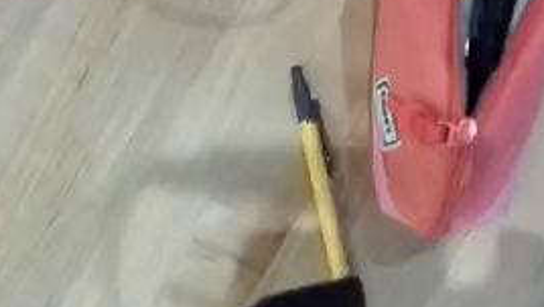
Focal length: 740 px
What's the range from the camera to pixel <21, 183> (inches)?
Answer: 17.5 inches
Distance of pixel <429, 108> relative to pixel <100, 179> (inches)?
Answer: 7.8 inches
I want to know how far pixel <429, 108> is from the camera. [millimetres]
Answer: 353 millimetres
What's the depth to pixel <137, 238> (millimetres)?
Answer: 437 millimetres
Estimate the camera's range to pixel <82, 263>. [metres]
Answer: 0.437 metres
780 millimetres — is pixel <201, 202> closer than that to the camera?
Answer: yes
